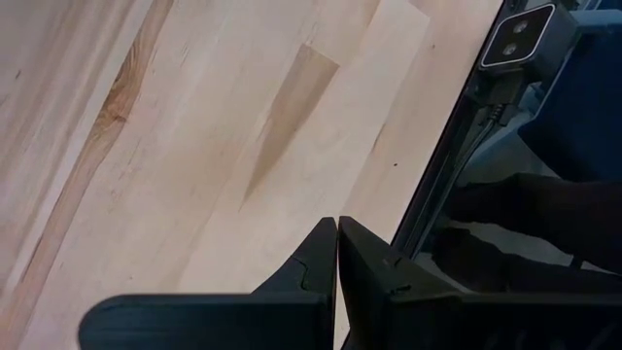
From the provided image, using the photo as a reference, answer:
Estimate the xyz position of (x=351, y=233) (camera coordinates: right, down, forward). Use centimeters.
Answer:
(1.1, 1.6, 9.0)

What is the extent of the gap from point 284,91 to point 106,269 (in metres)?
0.17

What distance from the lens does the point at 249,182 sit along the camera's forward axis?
223 millimetres

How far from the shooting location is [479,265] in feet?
3.37

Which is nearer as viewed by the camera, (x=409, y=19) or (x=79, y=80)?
(x=79, y=80)

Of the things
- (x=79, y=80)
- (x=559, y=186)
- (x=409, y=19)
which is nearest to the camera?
(x=79, y=80)

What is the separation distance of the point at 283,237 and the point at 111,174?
122mm

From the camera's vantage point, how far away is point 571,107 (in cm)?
81.9

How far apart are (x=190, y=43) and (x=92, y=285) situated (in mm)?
171

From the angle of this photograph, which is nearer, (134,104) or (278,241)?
(134,104)

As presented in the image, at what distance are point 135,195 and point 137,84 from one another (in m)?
0.07

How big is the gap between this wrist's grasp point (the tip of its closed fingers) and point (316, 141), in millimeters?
131

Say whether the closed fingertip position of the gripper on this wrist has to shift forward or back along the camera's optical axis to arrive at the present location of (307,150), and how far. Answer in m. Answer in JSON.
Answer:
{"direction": "forward", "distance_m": 0.122}

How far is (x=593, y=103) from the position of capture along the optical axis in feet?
2.67

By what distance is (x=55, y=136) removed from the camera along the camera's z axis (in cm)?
19.0

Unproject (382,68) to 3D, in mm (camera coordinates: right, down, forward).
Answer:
(53, -83, 240)

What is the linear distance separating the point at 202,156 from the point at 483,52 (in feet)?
0.77

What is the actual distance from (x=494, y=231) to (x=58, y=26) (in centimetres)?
129.6

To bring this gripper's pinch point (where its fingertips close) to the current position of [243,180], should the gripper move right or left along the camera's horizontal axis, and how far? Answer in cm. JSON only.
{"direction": "left", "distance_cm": 5.9}

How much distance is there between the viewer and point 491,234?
3.778 feet

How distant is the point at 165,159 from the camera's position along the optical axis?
0.680 ft

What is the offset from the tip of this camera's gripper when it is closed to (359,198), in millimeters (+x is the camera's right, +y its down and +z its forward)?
(26, -3, 137)

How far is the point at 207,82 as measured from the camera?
208 mm

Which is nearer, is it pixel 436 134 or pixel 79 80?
pixel 79 80

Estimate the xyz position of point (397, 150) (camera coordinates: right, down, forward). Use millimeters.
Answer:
(67, -22, 251)

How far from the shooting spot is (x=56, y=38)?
18.4 cm

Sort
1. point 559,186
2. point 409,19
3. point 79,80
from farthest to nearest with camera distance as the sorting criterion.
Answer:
1. point 559,186
2. point 409,19
3. point 79,80
